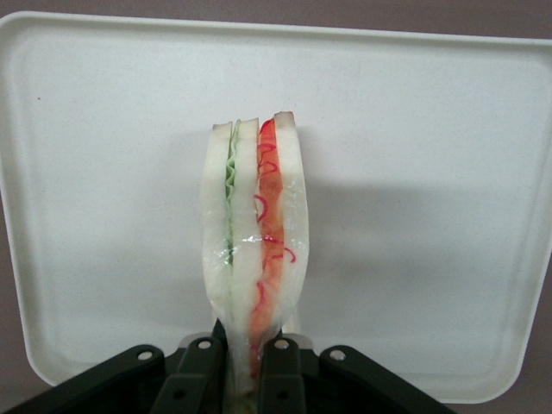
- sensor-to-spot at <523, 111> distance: 222mm
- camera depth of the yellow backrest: not in the image
